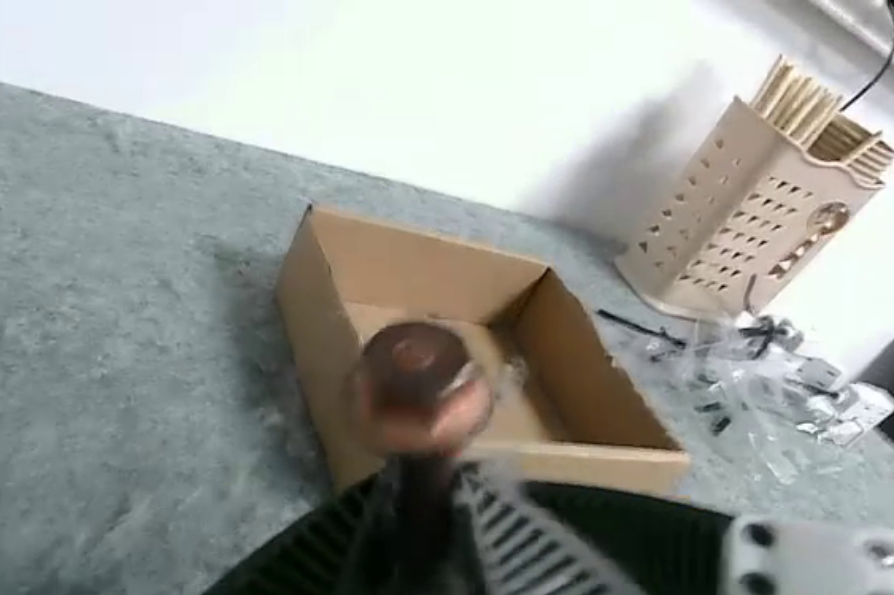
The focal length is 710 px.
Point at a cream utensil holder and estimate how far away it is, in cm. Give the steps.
Position in the image: (755, 207)
Edge pixels: (681, 315), (804, 147)
Apparent span = √((804 − 681)² + (315 − 147)²) = 208 px
True span ≈ 15.2 cm
Distance from the camera = focal length × true span ÷ apparent span = 710 × 15.2 ÷ 208 = 51.9 cm
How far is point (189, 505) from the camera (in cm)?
24.3
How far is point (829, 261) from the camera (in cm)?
83.9
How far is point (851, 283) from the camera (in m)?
0.90
